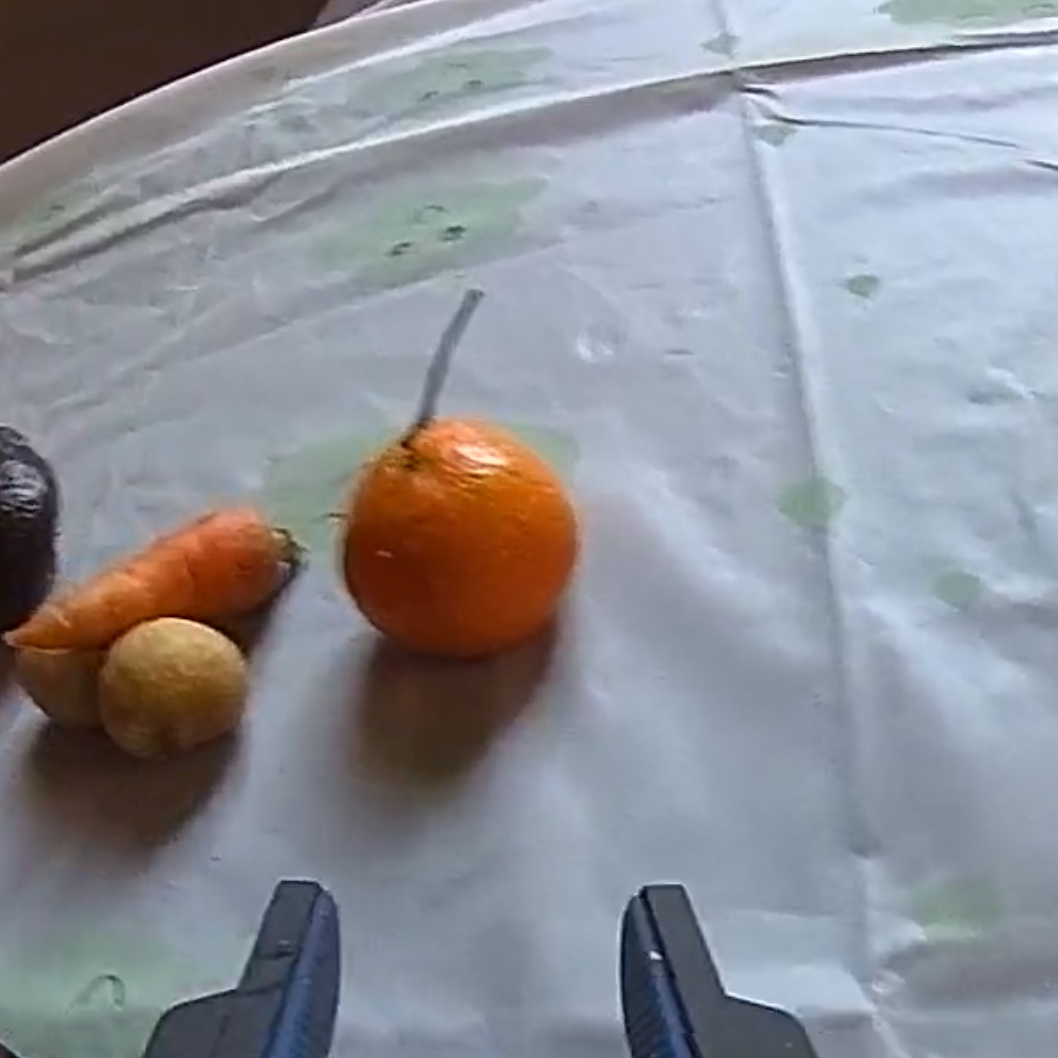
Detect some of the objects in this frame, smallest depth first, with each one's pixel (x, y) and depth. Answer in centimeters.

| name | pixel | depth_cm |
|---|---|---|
| orange fruit | [460, 537] | 16.8 |
| small brown potato | [169, 686] | 18.3 |
| small brown potato | [65, 685] | 19.6 |
| orange carrot | [223, 564] | 20.2 |

